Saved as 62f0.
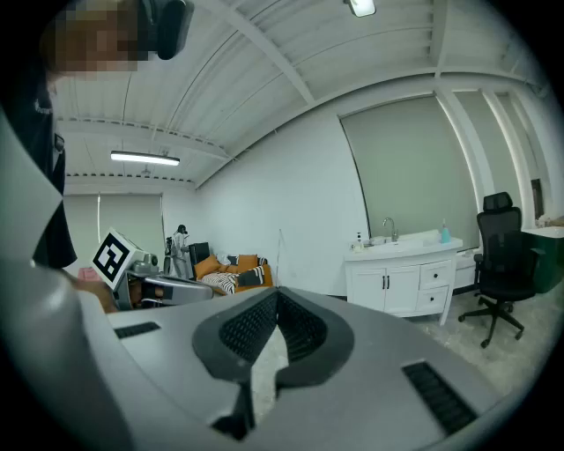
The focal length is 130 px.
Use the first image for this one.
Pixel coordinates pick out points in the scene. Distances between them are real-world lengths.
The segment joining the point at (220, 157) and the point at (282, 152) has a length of 132 cm.
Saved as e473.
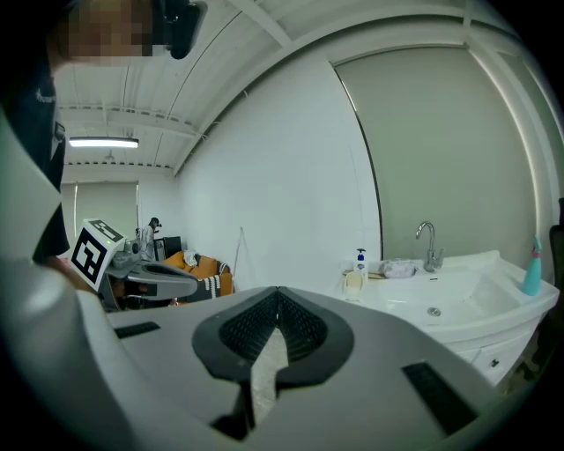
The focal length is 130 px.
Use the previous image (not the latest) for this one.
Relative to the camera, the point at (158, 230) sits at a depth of 289 cm.
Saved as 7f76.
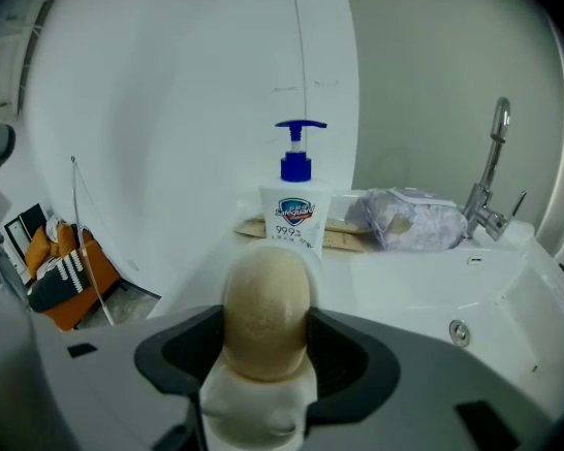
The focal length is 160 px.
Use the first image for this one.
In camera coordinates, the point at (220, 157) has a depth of 238 cm.
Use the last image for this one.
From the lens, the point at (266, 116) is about 26 cm away.
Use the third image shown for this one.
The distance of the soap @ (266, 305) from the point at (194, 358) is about 5 cm.
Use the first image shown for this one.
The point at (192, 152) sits 224 cm from the camera.
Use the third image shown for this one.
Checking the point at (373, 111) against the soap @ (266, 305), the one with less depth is the soap @ (266, 305).
